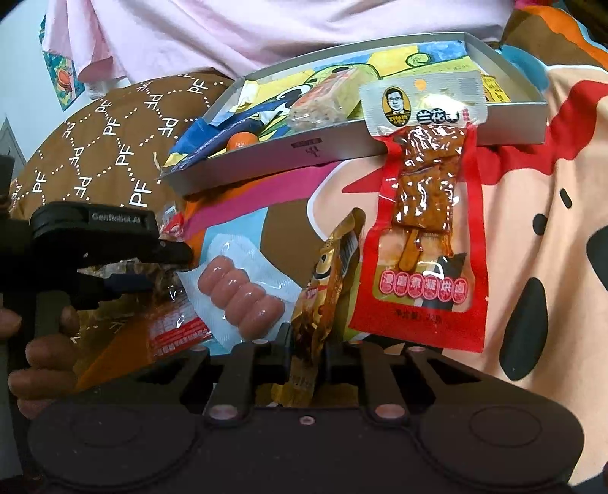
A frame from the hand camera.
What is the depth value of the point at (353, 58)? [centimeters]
~32.2 centimeters
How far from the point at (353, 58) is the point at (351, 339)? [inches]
~14.6 inches
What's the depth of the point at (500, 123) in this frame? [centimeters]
~13.9 centimeters
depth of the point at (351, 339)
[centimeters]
~16.0 centimeters
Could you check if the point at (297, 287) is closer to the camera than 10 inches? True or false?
true
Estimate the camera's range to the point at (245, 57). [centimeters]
~35.9 centimeters
